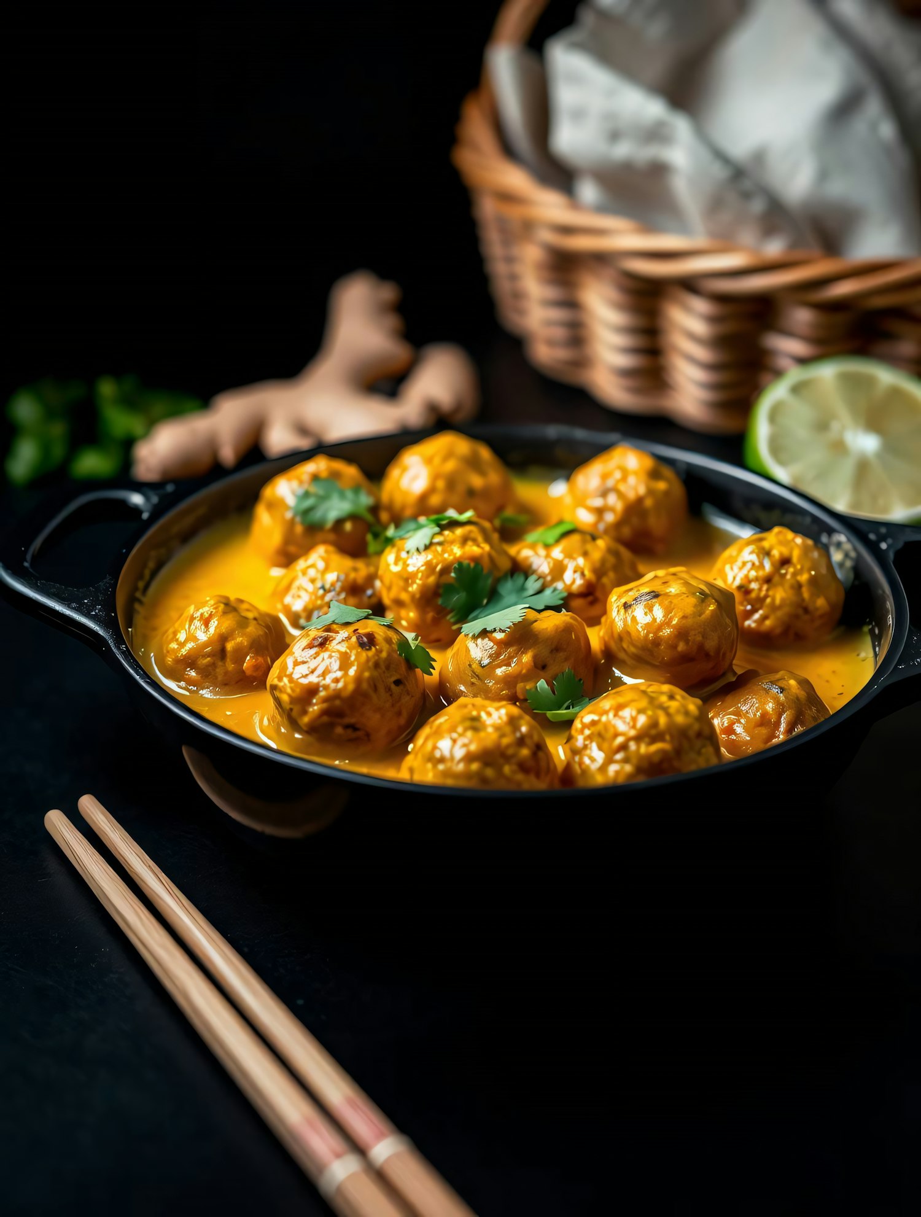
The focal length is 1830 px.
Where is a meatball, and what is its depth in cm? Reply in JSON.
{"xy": [639, 737], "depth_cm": 42.2}
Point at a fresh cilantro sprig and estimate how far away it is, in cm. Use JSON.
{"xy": [403, 644], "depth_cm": 45.3}
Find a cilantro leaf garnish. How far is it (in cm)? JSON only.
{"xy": [416, 531], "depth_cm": 49.9}
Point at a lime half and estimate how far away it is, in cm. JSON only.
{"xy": [843, 436], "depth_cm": 59.4}
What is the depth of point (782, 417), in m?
0.595
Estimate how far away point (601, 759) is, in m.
0.425
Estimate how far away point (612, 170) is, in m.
0.644
